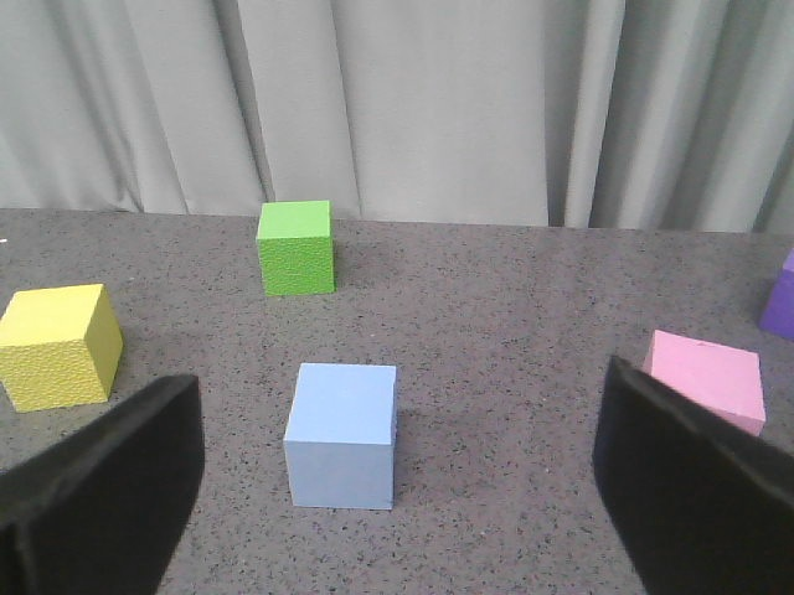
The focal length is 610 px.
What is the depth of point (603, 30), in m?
0.526
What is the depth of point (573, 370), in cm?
46.4
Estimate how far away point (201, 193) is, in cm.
64.0
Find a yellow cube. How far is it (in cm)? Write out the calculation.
Location: (58, 331)
Edges: (54, 288), (66, 406)
Apparent size = √((66 − 54)² + (406 − 288)²) = 119 px
True size ≈ 8.5 cm
Depth = focal length × true size ÷ apparent size = 610 × 8.5 ÷ 119 = 43.6 cm
